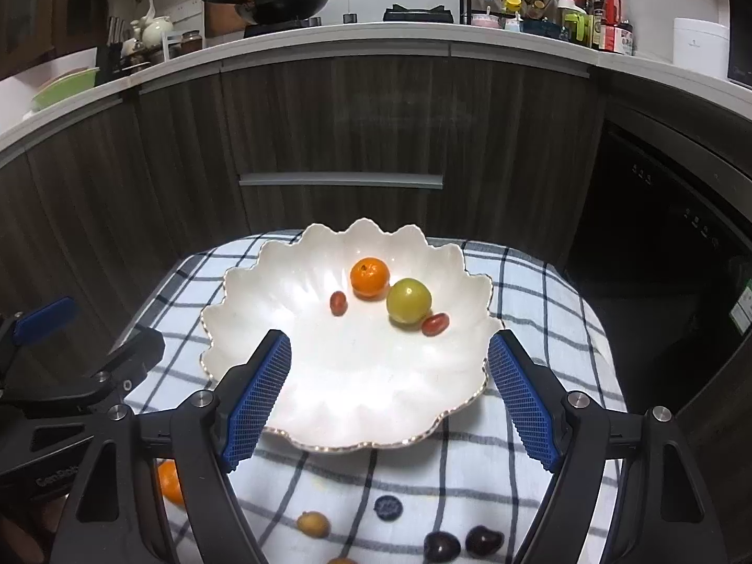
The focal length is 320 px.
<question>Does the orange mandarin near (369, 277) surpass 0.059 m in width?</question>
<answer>No</answer>
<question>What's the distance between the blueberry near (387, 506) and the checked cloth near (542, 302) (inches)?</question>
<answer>Straight line: 11 in.</answer>
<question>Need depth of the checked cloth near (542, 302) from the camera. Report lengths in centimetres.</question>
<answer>That's 36 cm.</answer>
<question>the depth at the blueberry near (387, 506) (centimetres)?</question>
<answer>Roughly 18 cm.</answer>
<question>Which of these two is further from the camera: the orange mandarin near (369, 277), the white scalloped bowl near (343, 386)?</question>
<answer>That's the orange mandarin.</answer>
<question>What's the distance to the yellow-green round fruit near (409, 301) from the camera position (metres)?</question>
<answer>Maybe 0.33 m.</answer>
